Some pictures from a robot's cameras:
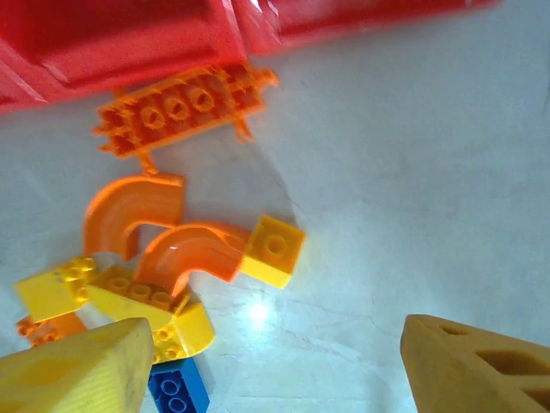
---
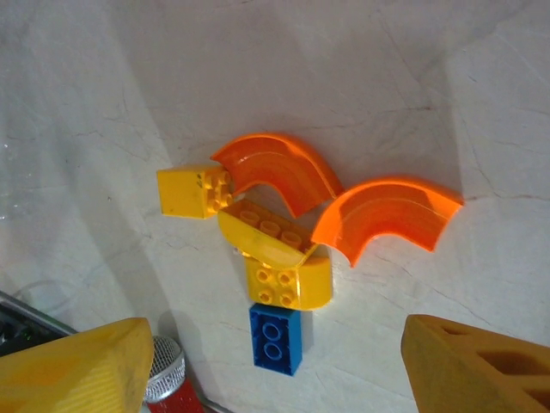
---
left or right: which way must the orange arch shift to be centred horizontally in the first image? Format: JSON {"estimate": "right"}
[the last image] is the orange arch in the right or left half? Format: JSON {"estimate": "right"}
